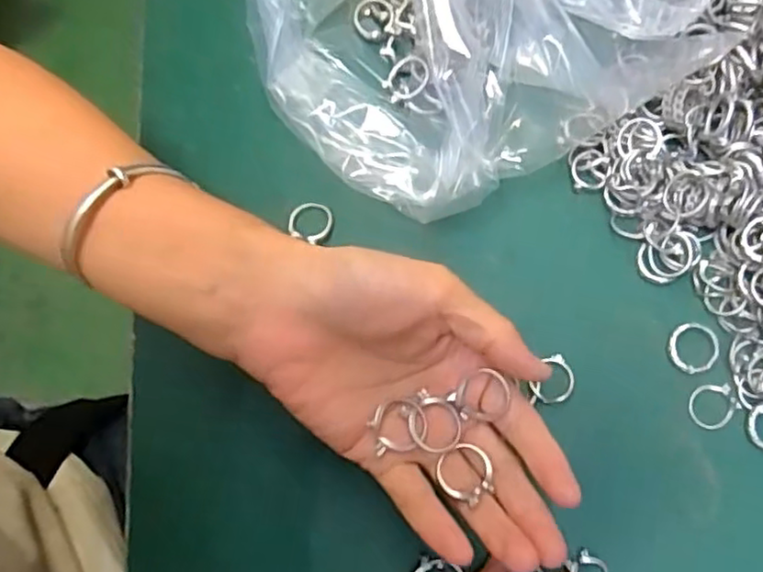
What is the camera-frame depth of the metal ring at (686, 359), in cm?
31.6
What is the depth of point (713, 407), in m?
0.31
